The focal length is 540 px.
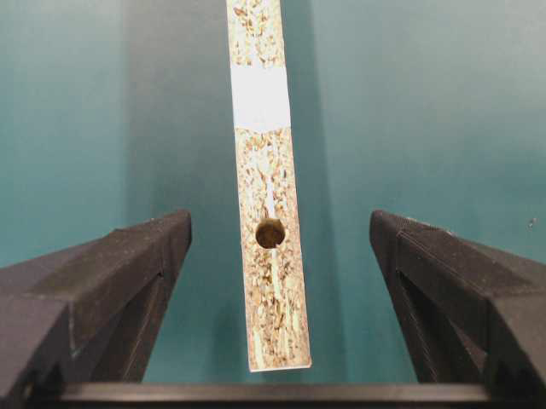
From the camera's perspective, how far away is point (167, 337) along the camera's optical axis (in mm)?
179

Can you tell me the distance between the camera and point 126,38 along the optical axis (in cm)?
20.0

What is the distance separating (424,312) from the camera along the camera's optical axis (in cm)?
12.5

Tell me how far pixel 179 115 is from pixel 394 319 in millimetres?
103

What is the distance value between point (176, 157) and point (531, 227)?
0.125m

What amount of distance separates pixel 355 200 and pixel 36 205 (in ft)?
0.363

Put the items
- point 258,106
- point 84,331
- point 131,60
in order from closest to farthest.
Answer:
1. point 84,331
2. point 258,106
3. point 131,60

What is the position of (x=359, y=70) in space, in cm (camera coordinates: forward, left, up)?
(19.6, -3.5, 4.7)

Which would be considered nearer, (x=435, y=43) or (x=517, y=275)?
(x=517, y=275)

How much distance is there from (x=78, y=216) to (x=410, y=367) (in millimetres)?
123

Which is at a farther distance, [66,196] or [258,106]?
[66,196]

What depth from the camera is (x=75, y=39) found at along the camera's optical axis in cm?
20.0

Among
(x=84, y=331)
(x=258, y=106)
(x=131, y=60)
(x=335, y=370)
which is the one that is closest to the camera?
(x=84, y=331)

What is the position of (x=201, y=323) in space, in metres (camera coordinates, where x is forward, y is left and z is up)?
(0.180, 0.020, -0.041)

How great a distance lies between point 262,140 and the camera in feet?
0.463

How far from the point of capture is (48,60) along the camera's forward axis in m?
0.198

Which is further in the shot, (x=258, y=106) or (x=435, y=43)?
(x=435, y=43)

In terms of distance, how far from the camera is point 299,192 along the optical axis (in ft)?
0.618

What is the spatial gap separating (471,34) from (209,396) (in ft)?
0.581

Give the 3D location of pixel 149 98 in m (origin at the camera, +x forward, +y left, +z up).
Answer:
(0.195, 0.041, 0.037)

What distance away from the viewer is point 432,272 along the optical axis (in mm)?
105

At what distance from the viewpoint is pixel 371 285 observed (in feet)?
0.598

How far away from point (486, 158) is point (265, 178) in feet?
0.307
